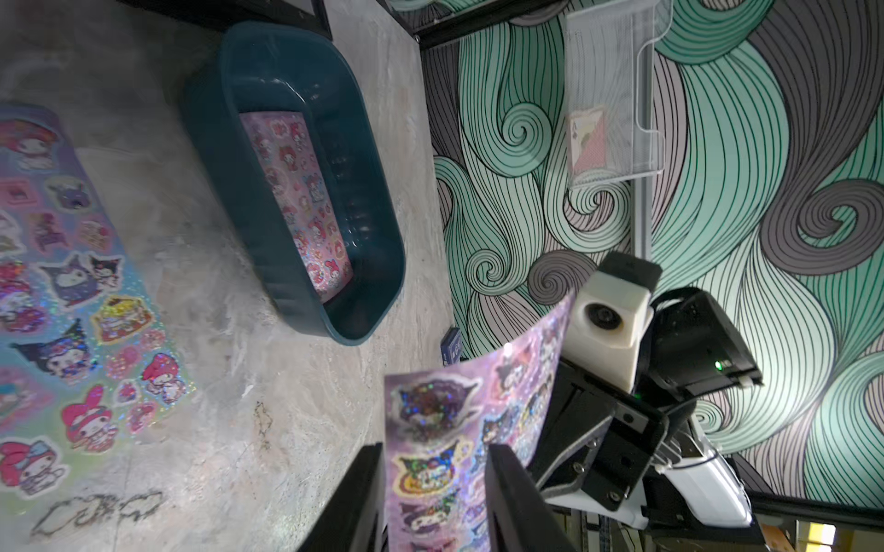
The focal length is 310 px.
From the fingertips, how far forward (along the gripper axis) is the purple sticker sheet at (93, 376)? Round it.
Approx. 7 centimeters.
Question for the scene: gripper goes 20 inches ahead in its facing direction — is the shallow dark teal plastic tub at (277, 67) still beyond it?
no
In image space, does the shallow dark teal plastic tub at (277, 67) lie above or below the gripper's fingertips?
The shallow dark teal plastic tub at (277, 67) appears above the gripper's fingertips in the picture.
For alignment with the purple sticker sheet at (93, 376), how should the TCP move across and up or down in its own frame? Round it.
Move the gripper 19 centimeters left and 3 centimeters down.
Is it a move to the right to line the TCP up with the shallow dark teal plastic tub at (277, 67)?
no
